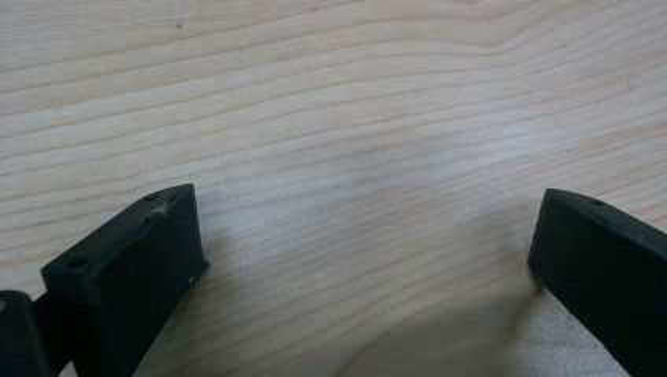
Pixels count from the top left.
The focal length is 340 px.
> Need the farther of point (644, 66) and point (165, 302) from the camera.
Point (644, 66).
> Need the farther of point (477, 343) and point (626, 29) from the camera.
Point (626, 29).
> Need the farther of point (332, 90) and point (606, 219) from the camera.
Point (332, 90).
